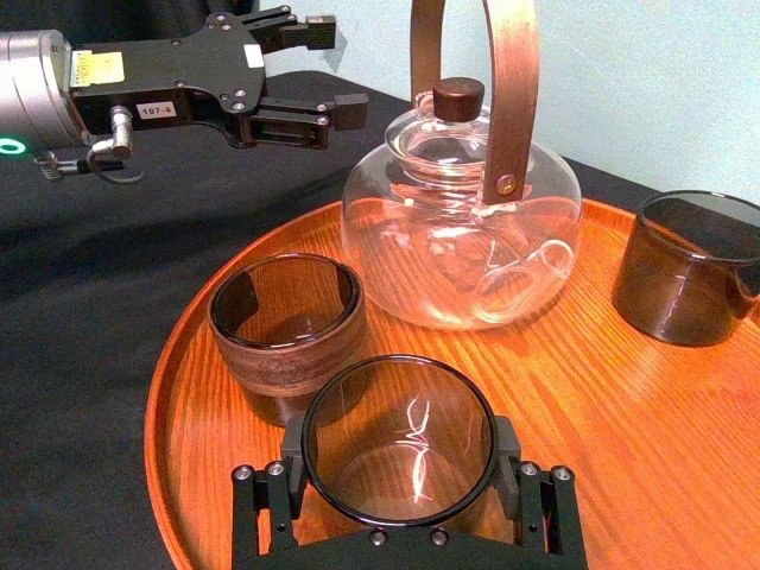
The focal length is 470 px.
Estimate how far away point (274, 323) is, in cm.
26.1
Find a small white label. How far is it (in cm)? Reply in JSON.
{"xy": [160, 111], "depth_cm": 24.8}
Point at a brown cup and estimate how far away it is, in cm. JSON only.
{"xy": [284, 328], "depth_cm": 26.7}
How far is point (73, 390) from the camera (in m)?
0.26
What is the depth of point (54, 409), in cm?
25.4
